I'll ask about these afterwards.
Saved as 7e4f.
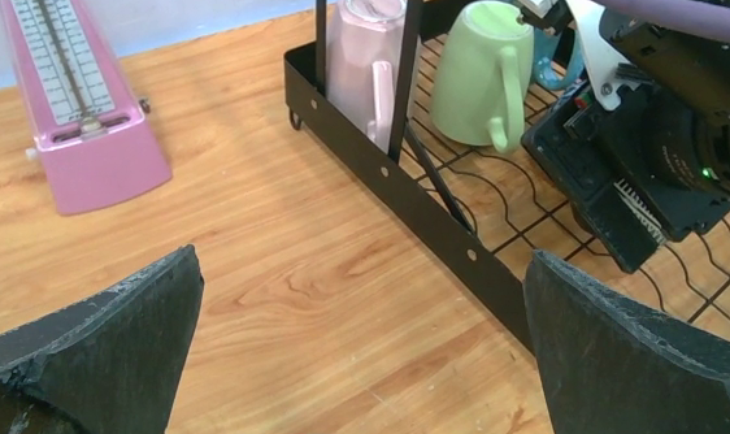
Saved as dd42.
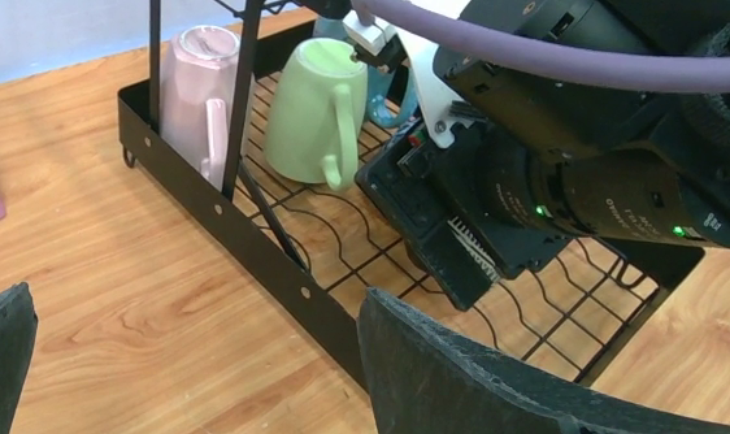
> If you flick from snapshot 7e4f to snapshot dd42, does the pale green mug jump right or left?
Left
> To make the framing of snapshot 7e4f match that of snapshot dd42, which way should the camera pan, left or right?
Right
